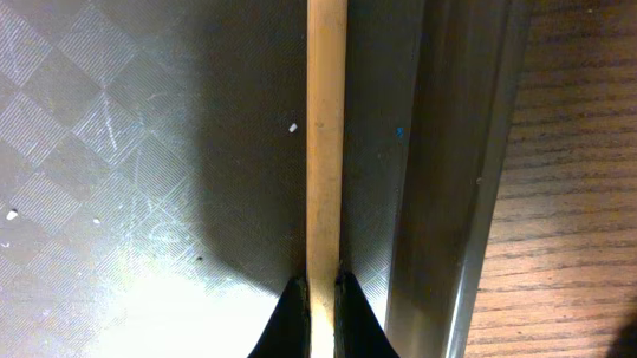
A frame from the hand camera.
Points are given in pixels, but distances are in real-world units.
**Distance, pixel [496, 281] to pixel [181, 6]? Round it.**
10 centimeters

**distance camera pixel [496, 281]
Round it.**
10 centimeters

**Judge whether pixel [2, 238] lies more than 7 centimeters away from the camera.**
Yes

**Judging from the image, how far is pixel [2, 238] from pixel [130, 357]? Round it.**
4 centimeters

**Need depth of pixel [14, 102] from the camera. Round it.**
8 centimeters

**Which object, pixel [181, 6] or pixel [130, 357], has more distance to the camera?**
Pixel [130, 357]

